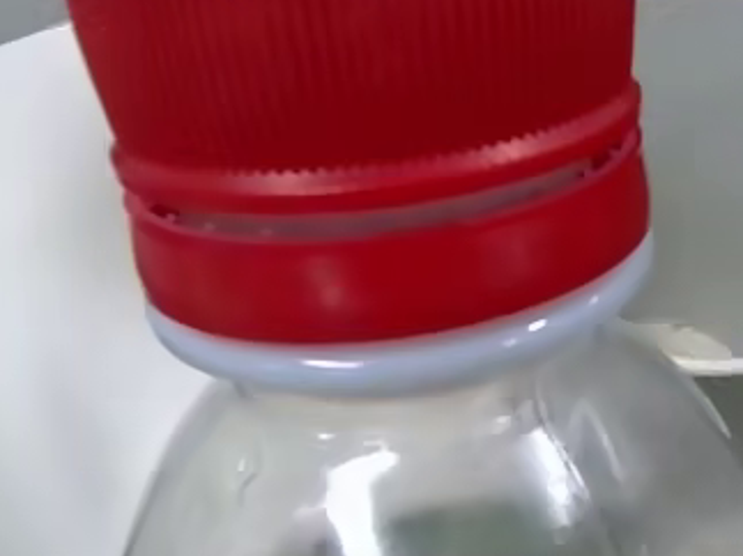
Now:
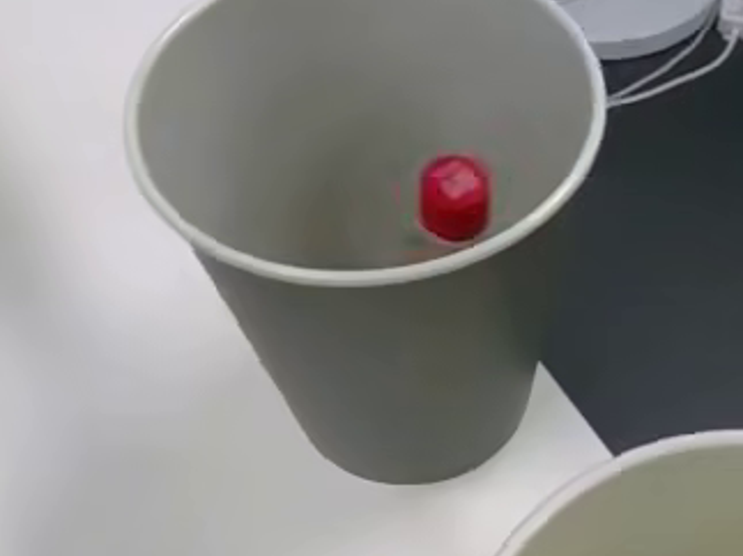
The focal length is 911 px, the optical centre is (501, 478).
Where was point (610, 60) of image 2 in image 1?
out of view
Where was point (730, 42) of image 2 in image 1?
out of view
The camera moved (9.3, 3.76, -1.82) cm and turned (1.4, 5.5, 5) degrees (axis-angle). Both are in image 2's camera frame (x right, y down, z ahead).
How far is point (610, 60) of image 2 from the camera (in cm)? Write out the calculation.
In image 1: out of view, so can't triangulate
Estimated depth ≈ 180.0 cm
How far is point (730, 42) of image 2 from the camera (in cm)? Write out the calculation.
In image 1: out of view, so can't triangulate
Estimated depth ≈ 181.7 cm
